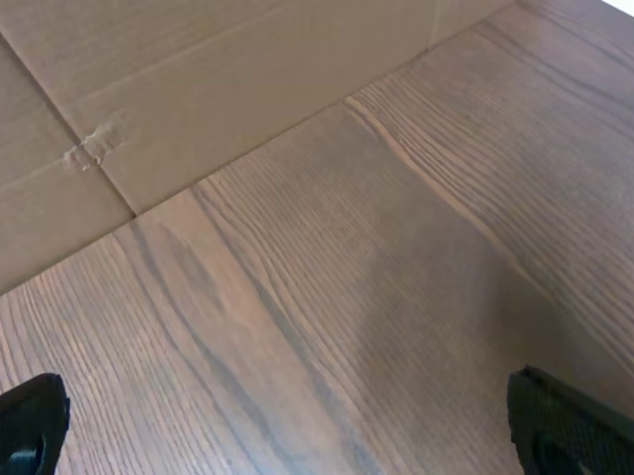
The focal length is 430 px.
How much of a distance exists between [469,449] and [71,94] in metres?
0.38

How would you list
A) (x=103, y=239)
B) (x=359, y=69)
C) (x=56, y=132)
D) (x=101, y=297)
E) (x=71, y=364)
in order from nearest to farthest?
(x=56, y=132), (x=71, y=364), (x=101, y=297), (x=103, y=239), (x=359, y=69)

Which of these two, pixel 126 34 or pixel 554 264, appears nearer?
pixel 126 34

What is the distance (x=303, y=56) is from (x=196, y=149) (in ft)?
0.44

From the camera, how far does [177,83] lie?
0.34 m

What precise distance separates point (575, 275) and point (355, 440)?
0.23 metres

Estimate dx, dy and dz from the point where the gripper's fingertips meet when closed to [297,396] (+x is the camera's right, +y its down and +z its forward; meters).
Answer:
(-0.010, 0.089, 0.235)

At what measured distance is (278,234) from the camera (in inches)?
15.78

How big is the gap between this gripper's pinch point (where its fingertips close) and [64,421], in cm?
5.3

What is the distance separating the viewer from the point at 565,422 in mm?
76

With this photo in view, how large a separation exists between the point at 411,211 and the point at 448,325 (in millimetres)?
111

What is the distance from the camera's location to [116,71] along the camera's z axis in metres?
0.30

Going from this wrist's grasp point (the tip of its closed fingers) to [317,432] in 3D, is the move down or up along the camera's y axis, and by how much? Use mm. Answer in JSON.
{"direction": "down", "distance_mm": 110}

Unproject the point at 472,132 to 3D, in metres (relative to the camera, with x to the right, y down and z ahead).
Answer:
(0.159, -0.108, 0.445)

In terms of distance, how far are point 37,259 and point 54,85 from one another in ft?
0.59

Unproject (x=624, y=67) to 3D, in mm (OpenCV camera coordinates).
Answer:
(333, -184, 475)

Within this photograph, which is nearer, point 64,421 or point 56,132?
point 64,421

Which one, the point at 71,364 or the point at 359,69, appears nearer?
the point at 71,364

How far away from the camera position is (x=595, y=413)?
0.235ft

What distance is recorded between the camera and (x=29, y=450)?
8.0 centimetres

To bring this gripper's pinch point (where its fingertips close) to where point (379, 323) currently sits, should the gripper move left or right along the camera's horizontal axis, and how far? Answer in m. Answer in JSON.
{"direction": "right", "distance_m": 0.056}

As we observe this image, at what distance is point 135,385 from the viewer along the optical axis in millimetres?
341

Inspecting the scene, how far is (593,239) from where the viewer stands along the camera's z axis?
379 millimetres

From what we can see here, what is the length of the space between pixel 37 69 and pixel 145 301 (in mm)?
200

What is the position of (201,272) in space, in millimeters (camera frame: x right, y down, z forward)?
(-105, 32, 386)

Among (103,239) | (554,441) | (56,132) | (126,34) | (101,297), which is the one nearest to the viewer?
(554,441)

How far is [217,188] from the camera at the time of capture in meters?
0.43
